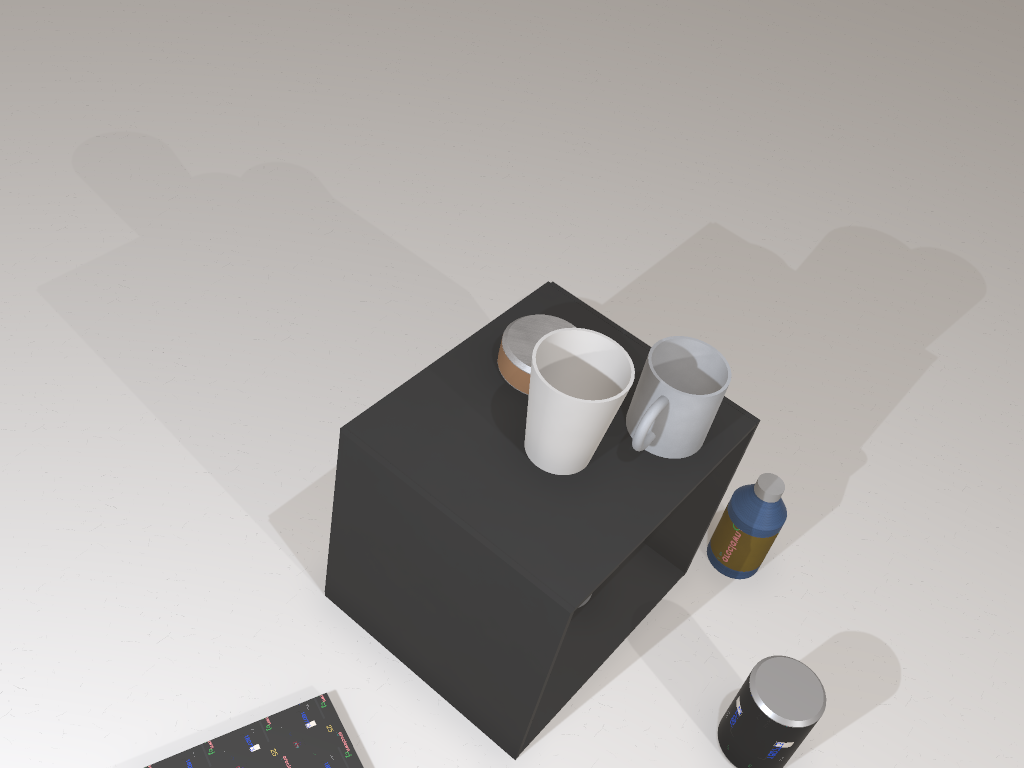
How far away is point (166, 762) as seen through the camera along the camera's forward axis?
102.7 cm

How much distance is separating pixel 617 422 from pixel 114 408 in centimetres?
60.0

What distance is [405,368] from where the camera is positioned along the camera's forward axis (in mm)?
1431

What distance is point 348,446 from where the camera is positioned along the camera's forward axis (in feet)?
3.308

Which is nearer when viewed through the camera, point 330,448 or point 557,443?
point 557,443

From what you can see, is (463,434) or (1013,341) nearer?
(463,434)

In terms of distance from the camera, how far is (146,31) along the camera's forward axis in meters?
1.849

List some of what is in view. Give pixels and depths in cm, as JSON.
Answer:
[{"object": "bottle", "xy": [748, 527], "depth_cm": 123.0}, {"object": "mug", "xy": [671, 409], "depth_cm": 100.6}]

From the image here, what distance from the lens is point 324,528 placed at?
1.245 m

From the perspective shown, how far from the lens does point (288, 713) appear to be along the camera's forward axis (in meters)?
1.078

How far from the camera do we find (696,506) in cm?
121.2

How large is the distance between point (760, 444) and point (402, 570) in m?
0.574

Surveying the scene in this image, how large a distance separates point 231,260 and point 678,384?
2.289 feet

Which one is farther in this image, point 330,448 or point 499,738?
point 330,448

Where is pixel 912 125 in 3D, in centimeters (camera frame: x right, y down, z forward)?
(71.5, -46.2, 205.8)

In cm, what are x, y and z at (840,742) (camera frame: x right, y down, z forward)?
(33.4, 36.5, 117.2)

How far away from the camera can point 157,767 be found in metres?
1.022

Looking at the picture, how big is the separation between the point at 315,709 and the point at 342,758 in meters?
0.055
